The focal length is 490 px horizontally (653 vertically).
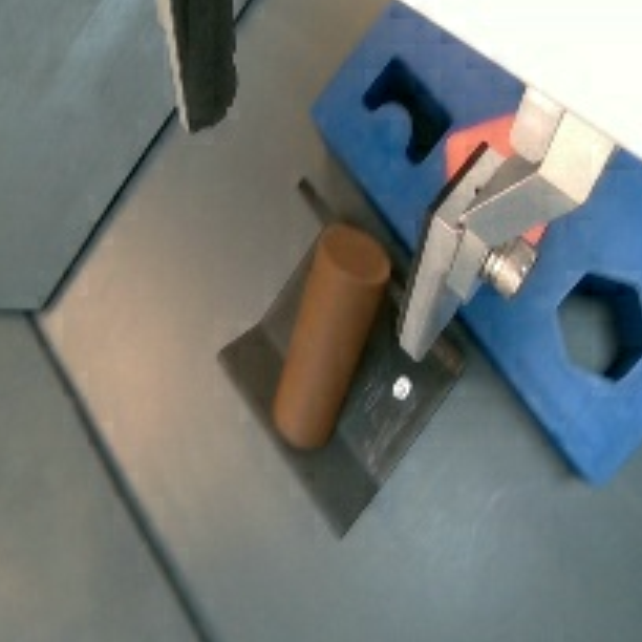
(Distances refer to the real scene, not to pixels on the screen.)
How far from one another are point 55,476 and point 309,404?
0.212m

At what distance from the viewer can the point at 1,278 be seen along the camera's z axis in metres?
0.392

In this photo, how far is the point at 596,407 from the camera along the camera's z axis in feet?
0.855

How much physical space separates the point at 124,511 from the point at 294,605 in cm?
13.8

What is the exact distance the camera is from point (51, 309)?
1.354 ft

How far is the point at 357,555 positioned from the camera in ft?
1.086

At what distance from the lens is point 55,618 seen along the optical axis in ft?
1.041

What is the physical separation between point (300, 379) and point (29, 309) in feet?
0.925

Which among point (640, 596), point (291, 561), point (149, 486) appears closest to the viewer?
point (640, 596)

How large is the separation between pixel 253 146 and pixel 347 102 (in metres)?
0.098

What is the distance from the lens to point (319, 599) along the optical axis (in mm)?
334

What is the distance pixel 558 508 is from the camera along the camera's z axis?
0.306 metres

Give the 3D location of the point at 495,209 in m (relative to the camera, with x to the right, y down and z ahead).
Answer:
(0.036, -0.018, 0.105)

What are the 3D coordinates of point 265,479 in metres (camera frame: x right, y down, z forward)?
(-0.040, 0.085, 0.351)

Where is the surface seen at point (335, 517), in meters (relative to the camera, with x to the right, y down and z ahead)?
(0.008, 0.089, 0.301)

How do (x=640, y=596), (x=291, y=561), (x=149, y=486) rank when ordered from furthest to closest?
(x=149, y=486)
(x=291, y=561)
(x=640, y=596)

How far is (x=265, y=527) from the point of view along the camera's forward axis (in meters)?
0.348

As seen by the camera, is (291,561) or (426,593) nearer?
(426,593)

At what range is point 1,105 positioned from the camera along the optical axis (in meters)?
0.354

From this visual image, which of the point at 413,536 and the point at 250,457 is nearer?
the point at 413,536

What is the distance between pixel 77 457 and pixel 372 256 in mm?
263

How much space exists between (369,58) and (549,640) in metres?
0.283

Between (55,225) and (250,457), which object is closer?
(250,457)
